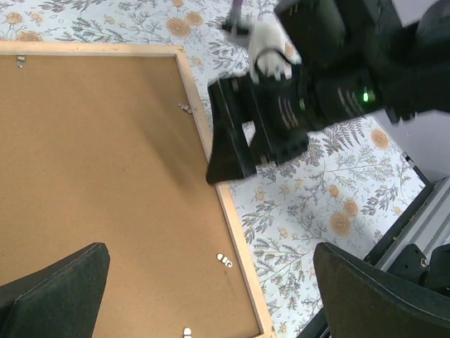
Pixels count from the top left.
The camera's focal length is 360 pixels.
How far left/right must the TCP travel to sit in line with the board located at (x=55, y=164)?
Left by 19.0 cm
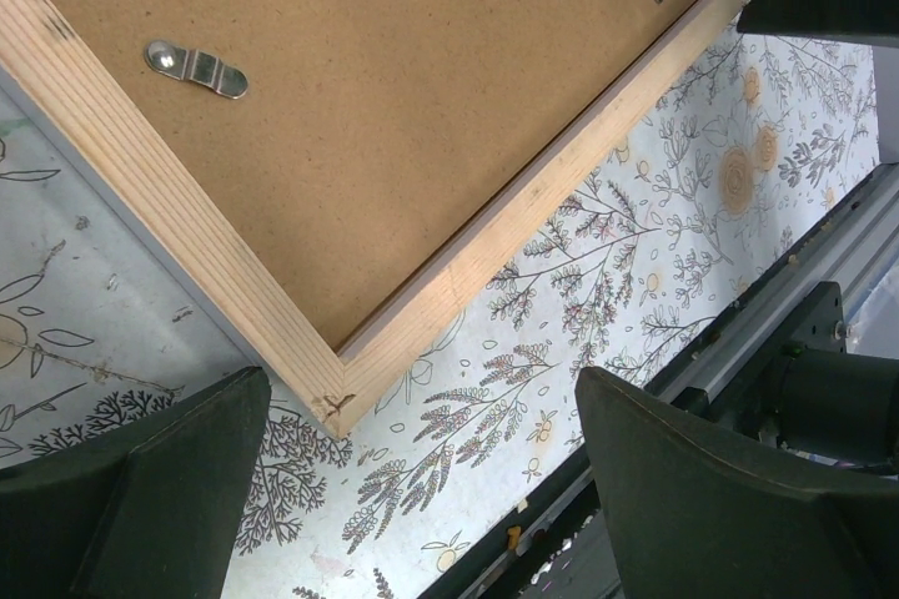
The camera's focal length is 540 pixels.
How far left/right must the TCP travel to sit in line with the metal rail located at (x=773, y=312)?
Right by 21.9 cm
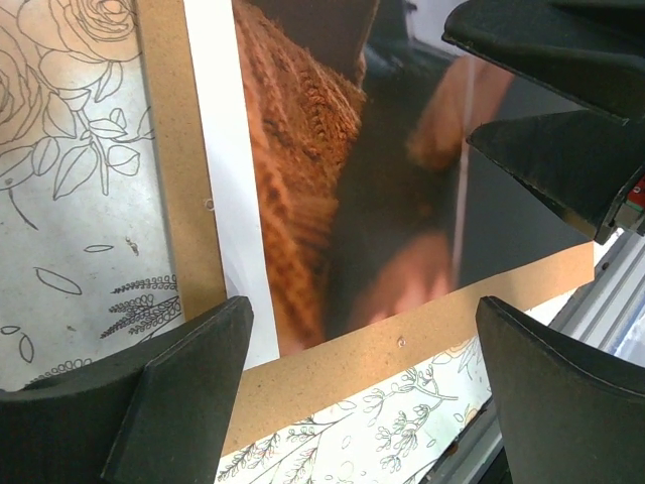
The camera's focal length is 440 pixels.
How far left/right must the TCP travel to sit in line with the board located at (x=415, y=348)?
Right by 2.4 cm
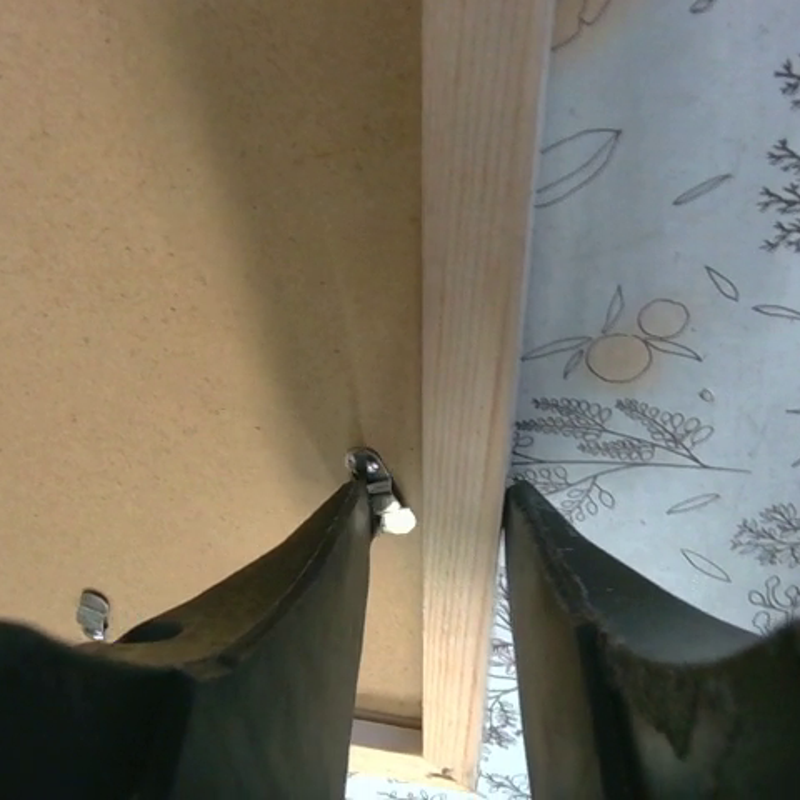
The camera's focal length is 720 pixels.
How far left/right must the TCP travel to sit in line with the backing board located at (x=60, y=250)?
Left by 6.8 cm
